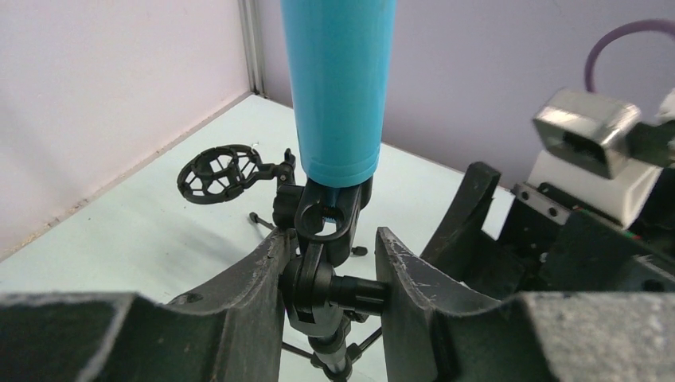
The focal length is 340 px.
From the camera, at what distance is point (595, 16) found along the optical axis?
485mm

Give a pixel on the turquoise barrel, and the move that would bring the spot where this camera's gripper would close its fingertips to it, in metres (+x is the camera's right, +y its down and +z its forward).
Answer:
(338,87), offset (0.001, -0.050, -0.048)

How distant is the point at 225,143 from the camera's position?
70.1 cm

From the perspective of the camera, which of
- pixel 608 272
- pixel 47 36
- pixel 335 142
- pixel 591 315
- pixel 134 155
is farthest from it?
pixel 134 155

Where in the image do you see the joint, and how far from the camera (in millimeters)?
(322, 263), 118 millimeters

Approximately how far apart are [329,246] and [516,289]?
0.539ft

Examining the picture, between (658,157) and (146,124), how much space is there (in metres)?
0.719

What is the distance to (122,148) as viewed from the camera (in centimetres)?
62.1

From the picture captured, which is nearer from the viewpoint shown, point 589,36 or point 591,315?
point 591,315

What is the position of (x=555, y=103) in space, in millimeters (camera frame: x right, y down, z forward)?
(115, -47, 181)

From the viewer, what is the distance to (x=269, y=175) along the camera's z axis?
376mm

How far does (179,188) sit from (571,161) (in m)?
0.364

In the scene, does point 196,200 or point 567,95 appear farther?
point 196,200

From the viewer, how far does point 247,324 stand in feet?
0.225

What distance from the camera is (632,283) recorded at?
156 mm

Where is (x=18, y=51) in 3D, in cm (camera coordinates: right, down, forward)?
(-41.5, -18.1, 43.9)

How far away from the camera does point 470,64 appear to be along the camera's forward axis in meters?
0.606

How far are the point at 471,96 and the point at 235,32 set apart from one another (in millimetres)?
525

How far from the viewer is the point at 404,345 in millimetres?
86
